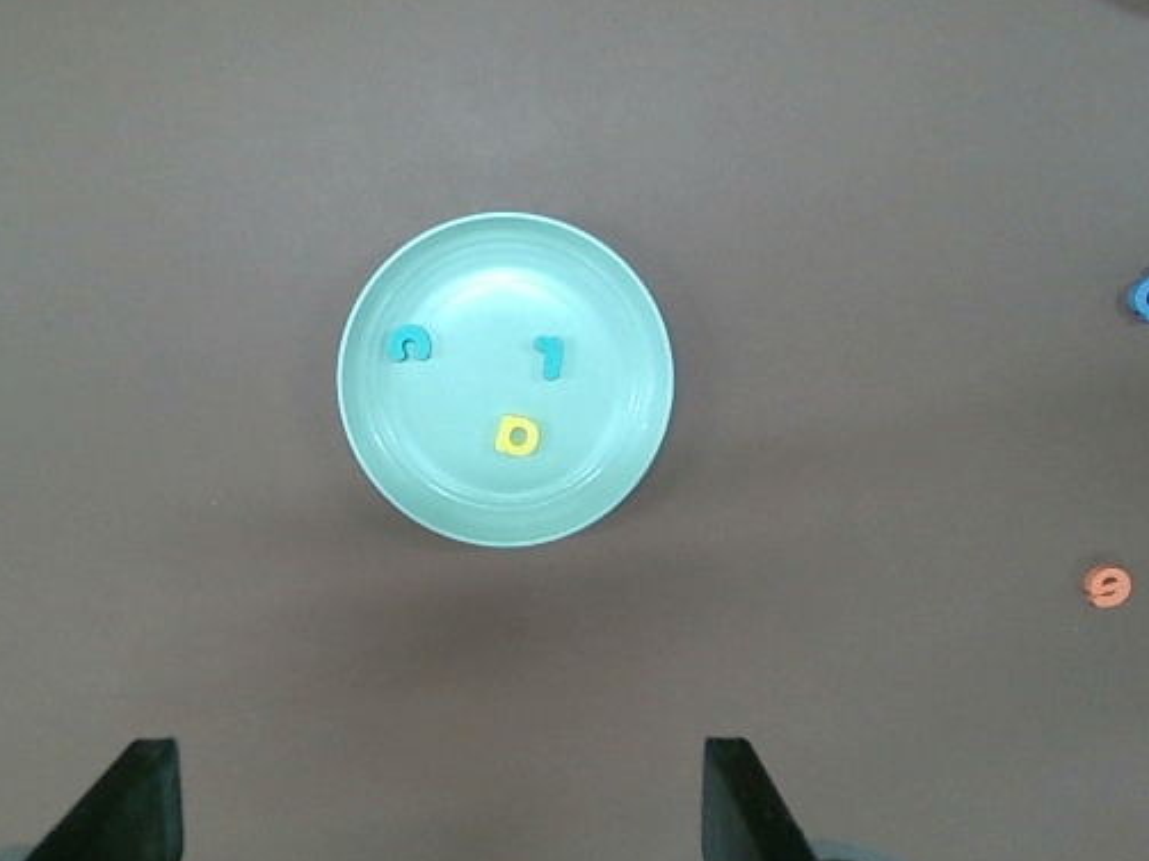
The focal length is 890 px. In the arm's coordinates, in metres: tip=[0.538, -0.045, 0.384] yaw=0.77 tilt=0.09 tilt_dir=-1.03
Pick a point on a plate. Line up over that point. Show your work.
Plate: pixel (505, 377)
Spot straight below the gripper: (496, 415)
Gap right in the picture ≈ 0.006 m
Gap up in the picture ≈ 0.023 m
Picture right, in the arm's axes = (cos(yaw), sin(yaw)) = (cos(0.77), sin(0.77)) = (0.718, 0.696)
Picture up, in the arm's axes = (-sin(yaw), cos(yaw)) = (-0.696, 0.718)
Move = gap right * picture right + gap up * picture up = 0.006 * (0.718, 0.696) + 0.023 * (-0.696, 0.718) = (-0.012, 0.021) m
Target = tip + move = (0.538, -0.045) + (-0.012, 0.021) = (0.526, -0.024) m
Distance to move = sqrt((-0.012)^2 + 0.021^2) = 0.024 m
Lined up before the move (within 0.02 m)? 0.024 >= 0.02, so no
